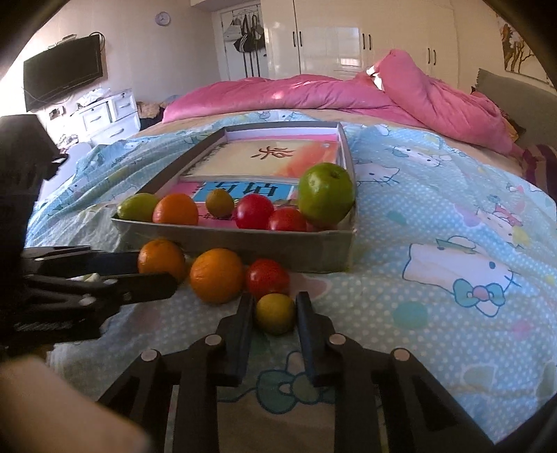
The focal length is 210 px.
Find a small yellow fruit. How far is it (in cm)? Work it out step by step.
Location: (275, 310)
Endpoints: (275, 293), (275, 335)
Size in pixels = 335 - 293 = 42 px
Real size ≈ 2.3 cm
Distance from the camera = focal length * real size / size in pixels = 210 * 2.3 / 42 = 11.5 cm
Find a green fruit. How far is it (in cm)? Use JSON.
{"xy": [326, 187], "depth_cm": 13.4}
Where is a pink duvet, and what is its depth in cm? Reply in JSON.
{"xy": [410, 98], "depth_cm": 43.4}
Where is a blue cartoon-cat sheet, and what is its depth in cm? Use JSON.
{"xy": [451, 277], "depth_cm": 11.0}
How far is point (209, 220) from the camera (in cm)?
19.5
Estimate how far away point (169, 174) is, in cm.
25.2
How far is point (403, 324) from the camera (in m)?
0.098
